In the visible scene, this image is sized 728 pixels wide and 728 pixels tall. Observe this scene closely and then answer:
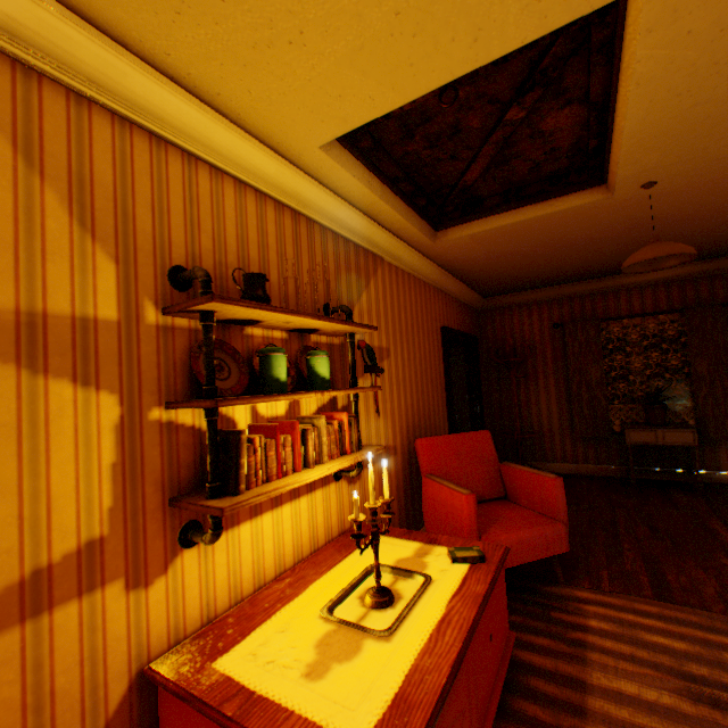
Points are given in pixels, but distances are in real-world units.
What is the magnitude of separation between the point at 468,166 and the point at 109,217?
255cm

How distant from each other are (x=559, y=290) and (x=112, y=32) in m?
6.43

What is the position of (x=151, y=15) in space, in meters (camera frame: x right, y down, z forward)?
(-0.81, -1.33, 1.39)

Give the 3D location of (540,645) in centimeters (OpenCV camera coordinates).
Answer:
(110, 176, 227)

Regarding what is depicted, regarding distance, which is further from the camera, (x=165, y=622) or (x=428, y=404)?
(x=428, y=404)

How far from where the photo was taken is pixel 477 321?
674 cm

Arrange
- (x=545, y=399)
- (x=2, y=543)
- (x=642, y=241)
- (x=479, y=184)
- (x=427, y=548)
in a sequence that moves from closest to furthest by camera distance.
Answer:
(x=2, y=543), (x=427, y=548), (x=479, y=184), (x=642, y=241), (x=545, y=399)

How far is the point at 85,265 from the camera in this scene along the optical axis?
1.43 m

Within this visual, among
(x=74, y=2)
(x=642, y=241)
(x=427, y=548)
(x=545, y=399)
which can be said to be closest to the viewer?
(x=74, y=2)

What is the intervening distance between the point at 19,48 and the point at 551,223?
3864 millimetres

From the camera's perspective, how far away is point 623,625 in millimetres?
2414

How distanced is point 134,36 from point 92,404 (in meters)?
1.49

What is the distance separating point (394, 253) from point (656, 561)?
373 centimetres

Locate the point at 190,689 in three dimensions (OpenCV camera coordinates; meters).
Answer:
(-0.64, 1.20, 1.34)

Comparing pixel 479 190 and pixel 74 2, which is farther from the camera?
pixel 479 190

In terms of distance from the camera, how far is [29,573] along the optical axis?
1.21 m

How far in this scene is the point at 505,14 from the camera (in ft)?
4.85

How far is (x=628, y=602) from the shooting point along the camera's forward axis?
2660mm

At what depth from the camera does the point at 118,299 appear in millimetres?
1519

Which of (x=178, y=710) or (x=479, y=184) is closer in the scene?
(x=178, y=710)

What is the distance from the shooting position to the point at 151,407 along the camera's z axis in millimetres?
1597

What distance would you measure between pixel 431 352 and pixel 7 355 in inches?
156

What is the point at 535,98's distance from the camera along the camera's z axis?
2.20 meters
